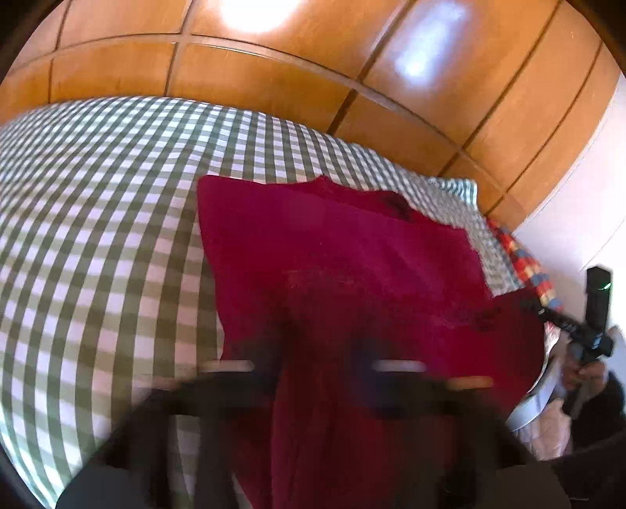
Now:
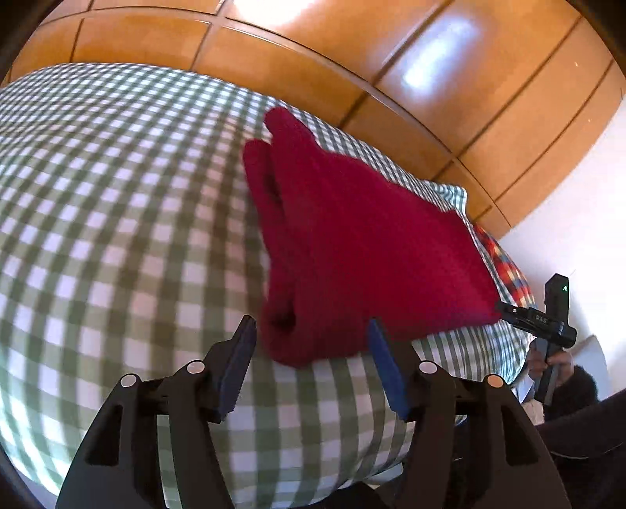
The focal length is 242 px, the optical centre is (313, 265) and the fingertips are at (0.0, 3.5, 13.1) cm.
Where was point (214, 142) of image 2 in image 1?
[176, 180]
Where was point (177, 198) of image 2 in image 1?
[129, 259]
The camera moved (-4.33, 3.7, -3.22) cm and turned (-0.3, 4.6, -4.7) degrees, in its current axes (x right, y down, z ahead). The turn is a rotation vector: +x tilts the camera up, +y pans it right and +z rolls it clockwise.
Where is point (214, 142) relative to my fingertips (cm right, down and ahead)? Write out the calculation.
Same point in image 1: (176, 180)
Lens distortion: too large to triangulate
Depth by eye ≈ 23.6 cm
Right of the camera ≈ -11.4 cm
Down from the camera ≈ -14.2 cm
From the fingertips = (right, down, depth) − fingertips = (-11.4, -14.2, 23.6) − (0.0, 3.5, 13.1) = (-11.4, -17.7, 10.5) cm
Between the fingers? no
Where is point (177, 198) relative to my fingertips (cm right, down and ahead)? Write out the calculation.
Same point in image 1: (129, 259)
Lens distortion: too large to triangulate
Depth by eye ≈ 17.2 cm
Right of the camera ≈ -11.3 cm
Down from the camera ≈ -5.6 cm
From the fingertips = (right, down, depth) − fingertips = (-11.3, -5.6, 17.2) − (0.0, 3.5, 13.1) = (-11.3, -9.1, 4.1) cm
Between the fingers? no
